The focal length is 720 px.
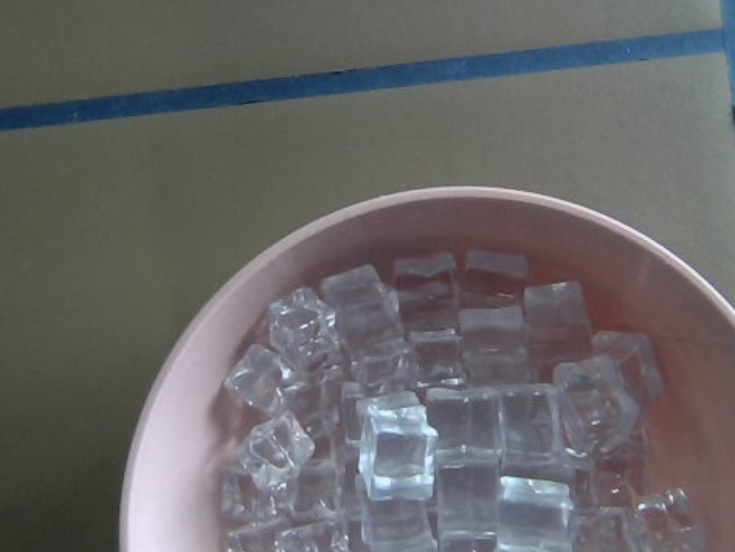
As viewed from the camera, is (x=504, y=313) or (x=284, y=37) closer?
(x=504, y=313)

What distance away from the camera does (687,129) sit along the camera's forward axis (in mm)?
305

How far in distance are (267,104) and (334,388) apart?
13.2 cm

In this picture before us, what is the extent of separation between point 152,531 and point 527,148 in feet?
0.684

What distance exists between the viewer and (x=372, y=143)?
1.023ft

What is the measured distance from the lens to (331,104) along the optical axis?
12.32 inches

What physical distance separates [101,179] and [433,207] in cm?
17.0

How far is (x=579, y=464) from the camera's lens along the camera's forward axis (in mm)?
253

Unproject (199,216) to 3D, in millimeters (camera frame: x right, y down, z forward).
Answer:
(-74, -26, 315)

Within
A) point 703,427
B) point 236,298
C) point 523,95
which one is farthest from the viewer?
point 523,95

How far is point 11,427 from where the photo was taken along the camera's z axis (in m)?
0.317

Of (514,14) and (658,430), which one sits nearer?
(658,430)

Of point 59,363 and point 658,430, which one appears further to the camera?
point 59,363

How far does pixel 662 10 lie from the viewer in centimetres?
30.7

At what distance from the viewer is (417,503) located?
0.828ft

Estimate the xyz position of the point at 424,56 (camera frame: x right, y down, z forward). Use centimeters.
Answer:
(2.5, -9.6, 31.1)

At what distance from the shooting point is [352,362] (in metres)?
0.259

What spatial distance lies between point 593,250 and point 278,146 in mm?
148

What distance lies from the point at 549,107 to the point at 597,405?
0.433ft

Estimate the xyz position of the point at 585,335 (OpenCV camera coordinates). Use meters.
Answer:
(0.078, 0.021, 0.255)

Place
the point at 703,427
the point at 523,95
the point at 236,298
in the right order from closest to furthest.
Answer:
the point at 236,298 < the point at 703,427 < the point at 523,95

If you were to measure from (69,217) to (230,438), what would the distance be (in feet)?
0.427

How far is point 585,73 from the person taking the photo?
1.010 feet
